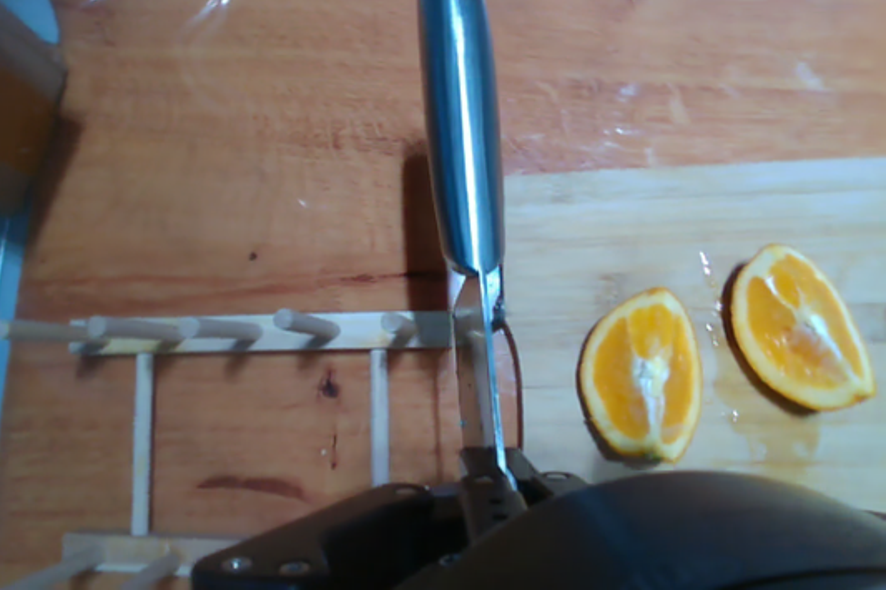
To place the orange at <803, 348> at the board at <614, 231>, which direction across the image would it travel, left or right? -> Left.
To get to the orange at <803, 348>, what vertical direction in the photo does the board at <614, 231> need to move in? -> Down.
